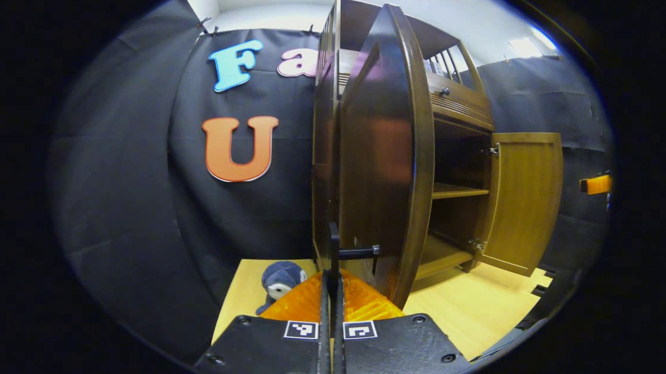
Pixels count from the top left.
- Under 0.33m from the camera, the spot at (298, 226)? (Y/N)
- N
- Under 2m from the camera, the spot at (297, 118)? (Y/N)
- Y
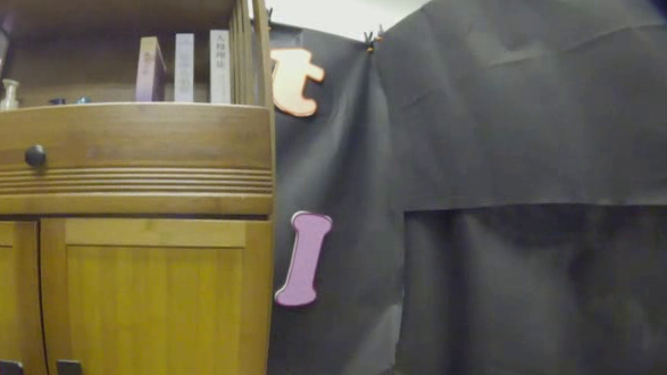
- Under 0.16m from the camera, the spot at (242, 321)? (Y/N)
- N
- Under 3m from the camera, the spot at (378, 322)? (Y/N)
- Y
